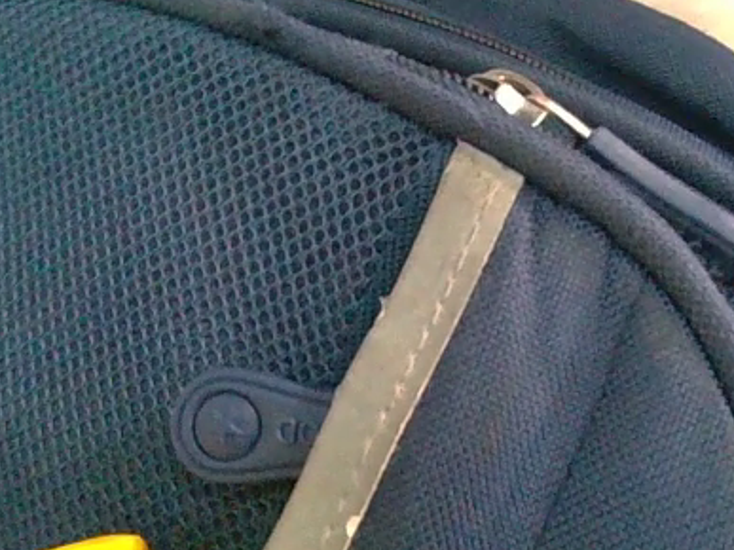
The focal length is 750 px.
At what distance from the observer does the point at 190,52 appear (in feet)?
0.357

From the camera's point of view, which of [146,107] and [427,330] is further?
[146,107]

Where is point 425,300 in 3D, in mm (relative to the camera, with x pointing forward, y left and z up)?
(88, -7, -3)

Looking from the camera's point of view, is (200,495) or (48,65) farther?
(48,65)

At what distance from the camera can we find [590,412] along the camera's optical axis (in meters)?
0.087

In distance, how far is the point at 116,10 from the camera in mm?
115

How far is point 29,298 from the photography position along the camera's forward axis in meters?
0.108

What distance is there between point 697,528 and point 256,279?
6.1 cm

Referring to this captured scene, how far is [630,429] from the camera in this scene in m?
0.085

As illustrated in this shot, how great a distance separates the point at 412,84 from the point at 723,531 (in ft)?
0.209

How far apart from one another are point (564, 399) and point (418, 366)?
0.018 meters

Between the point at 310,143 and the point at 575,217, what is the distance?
1.38 inches

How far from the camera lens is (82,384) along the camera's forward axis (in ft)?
0.333

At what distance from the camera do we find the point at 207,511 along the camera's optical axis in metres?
0.092

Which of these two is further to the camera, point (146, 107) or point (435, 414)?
point (146, 107)

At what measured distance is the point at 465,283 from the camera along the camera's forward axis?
8.7 centimetres

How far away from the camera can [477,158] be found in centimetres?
9.1

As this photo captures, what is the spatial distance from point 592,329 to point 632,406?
1.0cm

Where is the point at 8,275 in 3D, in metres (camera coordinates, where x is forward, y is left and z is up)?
(0.111, 0.051, 0.000)

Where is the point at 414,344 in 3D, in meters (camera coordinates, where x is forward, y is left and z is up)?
(0.087, -0.006, -0.008)
